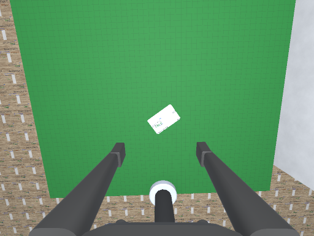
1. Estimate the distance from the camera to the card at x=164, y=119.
Somewhere near 0.437 meters.
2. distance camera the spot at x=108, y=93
Depth: 0.421 meters.
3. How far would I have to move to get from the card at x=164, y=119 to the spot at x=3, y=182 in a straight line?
Around 1.953 meters, point to point.
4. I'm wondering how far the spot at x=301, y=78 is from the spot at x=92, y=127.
That's roughly 0.747 meters.
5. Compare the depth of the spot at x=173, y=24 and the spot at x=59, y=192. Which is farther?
That would be the spot at x=59, y=192.
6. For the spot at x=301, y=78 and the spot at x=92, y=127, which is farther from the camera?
The spot at x=301, y=78 lies farther out.
